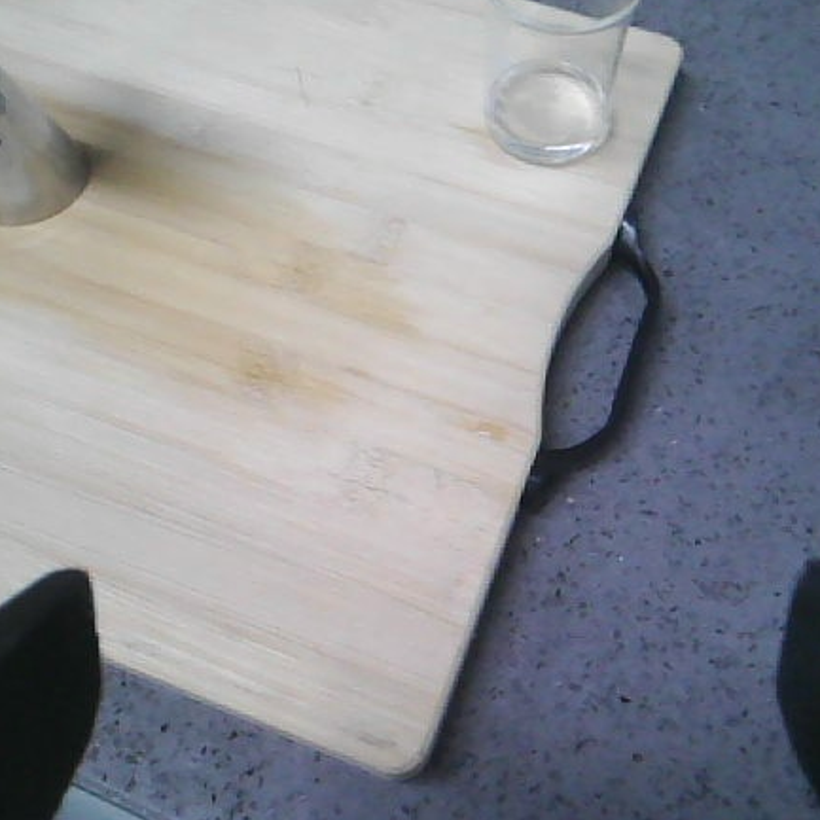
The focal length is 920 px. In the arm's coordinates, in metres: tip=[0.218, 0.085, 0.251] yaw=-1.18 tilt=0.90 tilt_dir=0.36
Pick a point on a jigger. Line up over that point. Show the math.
Jigger: at (21, 163)
Where the gripper would land: (445, 788)
Offset right in the picture ≈ -0.129 m
Offset up in the picture ≈ 0.178 m
Picture right, in the arm's axes = (cos(yaw), sin(yaw)) = (cos(-1.18), sin(-1.18)) = (0.381, -0.925)
Picture up, in the arm's axes = (-sin(yaw), cos(yaw)) = (0.925, 0.381)
Move = offset right * picture right + offset up * picture up = -0.129 * (0.381, -0.925) + 0.178 * (0.925, 0.381) = (0.116, 0.187) m
Target = tip + move = (0.218, 0.085) + (0.116, 0.187) = (0.334, 0.272) m
Length of the move = sqrt(0.116^2 + 0.187^2) = 0.220 m
Lined up to begin with (within 0.02 m)? 0.220 >= 0.02, so no
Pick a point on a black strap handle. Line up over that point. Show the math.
Black strap handle: at (555, 461)
Where the gripper would land: (445, 788)
Offset right in the picture ≈ 0.034 m
Offset up in the picture ≈ 0.085 m
Picture right, in the arm's axes = (cos(yaw), sin(yaw)) = (cos(-1.18), sin(-1.18)) = (0.381, -0.925)
Picture up, in the arm's axes = (-sin(yaw), cos(yaw)) = (0.925, 0.381)
Move = offset right * picture right + offset up * picture up = 0.034 * (0.381, -0.925) + 0.085 * (0.925, 0.381) = (0.092, 0.001) m
Target = tip + move = (0.218, 0.085) + (0.092, 0.001) = (0.310, 0.086) m
Length of the move = sqrt(0.092^2 + 0.001^2) = 0.092 m
Lined up to begin with (within 0.02 m)? 0.092 >= 0.02, so no
